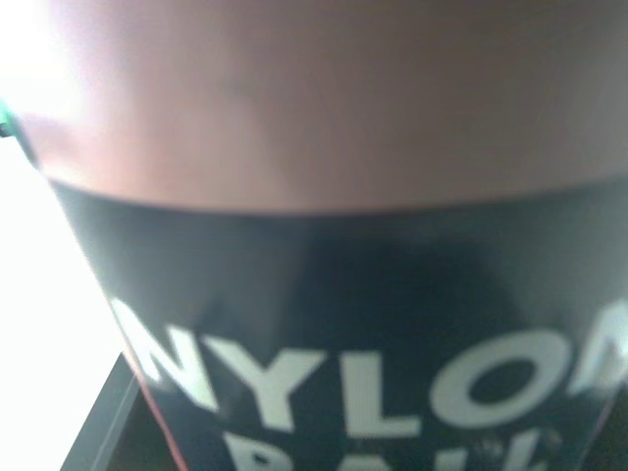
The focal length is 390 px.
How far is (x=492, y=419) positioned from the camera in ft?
0.238

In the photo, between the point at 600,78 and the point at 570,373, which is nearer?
the point at 600,78

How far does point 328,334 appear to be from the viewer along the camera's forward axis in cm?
6.3

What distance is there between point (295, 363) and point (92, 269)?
0.043m

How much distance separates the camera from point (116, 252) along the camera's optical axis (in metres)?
0.068

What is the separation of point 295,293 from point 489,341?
0.032 metres

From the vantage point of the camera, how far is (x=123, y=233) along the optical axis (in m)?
0.065

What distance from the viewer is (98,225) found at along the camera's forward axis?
0.220 feet

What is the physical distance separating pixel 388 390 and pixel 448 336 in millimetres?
15

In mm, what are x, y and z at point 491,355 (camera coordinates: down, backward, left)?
(20, -63, -29)

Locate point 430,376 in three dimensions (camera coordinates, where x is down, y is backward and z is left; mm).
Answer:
(24, -65, -19)

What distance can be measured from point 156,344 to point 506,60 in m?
0.076

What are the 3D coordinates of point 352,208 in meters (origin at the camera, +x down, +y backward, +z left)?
(-0.003, -0.053, -0.005)

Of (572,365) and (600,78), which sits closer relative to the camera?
(600,78)

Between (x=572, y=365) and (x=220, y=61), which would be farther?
(x=572, y=365)

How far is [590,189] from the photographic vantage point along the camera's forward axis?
2.10 inches

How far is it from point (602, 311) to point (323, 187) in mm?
52

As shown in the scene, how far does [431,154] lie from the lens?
50mm

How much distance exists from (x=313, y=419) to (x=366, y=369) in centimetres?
1.8

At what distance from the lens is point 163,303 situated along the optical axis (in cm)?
6.9

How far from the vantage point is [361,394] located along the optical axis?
6.8 cm
